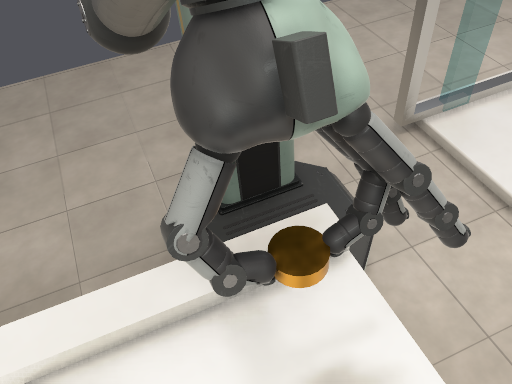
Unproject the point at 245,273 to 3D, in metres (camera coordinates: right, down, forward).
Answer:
(-0.006, 0.043, 0.239)

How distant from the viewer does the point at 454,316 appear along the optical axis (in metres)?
1.242

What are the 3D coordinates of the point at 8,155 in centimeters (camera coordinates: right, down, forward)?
(-102.1, -15.1, 185.4)

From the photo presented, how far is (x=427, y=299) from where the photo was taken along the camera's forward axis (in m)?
1.282

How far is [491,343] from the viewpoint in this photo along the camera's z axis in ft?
3.882

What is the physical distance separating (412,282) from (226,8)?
128.3cm

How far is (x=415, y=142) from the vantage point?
1745 mm

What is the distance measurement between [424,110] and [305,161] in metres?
0.503

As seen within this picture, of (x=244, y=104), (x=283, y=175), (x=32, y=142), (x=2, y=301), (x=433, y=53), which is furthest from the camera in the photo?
(x=433, y=53)

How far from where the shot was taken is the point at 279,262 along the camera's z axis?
0.253m

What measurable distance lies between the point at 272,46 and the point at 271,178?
103.3 cm

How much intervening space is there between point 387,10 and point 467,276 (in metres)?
1.743

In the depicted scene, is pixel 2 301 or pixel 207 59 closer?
pixel 207 59

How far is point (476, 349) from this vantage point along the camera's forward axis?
46.25 inches

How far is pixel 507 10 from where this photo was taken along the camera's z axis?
2426mm

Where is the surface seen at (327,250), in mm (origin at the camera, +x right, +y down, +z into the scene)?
(41, 33, 256)

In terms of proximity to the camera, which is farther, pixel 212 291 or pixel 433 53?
pixel 433 53

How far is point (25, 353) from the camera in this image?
315mm

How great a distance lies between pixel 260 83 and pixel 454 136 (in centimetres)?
167.9

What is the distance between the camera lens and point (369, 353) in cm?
32.0

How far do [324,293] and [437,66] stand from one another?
202.8 cm

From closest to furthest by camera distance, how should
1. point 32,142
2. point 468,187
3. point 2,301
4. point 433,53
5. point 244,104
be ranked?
1. point 244,104
2. point 2,301
3. point 468,187
4. point 32,142
5. point 433,53
